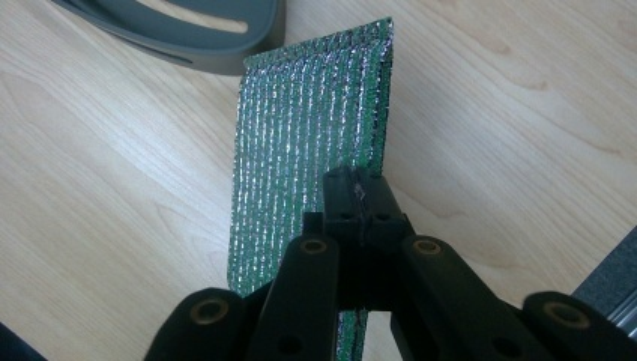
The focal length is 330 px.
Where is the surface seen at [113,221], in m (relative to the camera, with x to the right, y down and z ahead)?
(-0.134, 0.027, 0.212)

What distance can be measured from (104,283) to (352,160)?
0.635 ft

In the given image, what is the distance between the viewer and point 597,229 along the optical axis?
21.6 cm

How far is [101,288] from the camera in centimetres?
21.4

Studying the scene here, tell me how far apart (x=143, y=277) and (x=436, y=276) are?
8.26 inches

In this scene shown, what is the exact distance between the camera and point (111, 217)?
0.695 ft

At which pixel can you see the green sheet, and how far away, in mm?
(308,127), 145 mm

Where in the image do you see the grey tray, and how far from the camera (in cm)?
(209, 33), 20.6 cm

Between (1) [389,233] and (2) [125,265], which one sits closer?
(1) [389,233]

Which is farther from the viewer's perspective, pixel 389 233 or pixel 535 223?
pixel 535 223

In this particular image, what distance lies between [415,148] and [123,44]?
0.20m

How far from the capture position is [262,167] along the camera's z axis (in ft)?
0.56

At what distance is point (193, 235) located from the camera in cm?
21.3

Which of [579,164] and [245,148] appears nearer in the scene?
[245,148]

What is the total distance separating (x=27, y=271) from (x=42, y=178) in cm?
6.3

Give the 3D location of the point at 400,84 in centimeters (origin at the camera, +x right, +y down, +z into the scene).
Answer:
(5.3, -6.1, 20.9)

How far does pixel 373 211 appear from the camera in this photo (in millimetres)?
83

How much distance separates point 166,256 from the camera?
214 mm

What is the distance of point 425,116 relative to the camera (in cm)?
21.0
